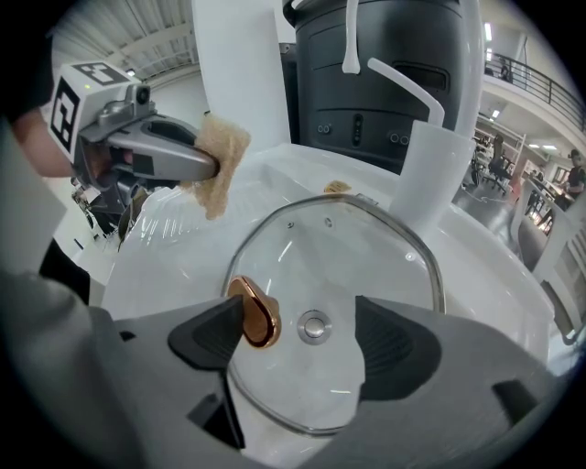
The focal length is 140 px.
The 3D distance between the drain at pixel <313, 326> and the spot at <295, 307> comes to 0.050 meters.
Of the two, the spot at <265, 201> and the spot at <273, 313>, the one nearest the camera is the spot at <273, 313>.
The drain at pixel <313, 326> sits 0.221 meters from the camera.
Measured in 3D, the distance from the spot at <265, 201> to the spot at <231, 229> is 0.100 meters.
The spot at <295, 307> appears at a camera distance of 0.247 meters.
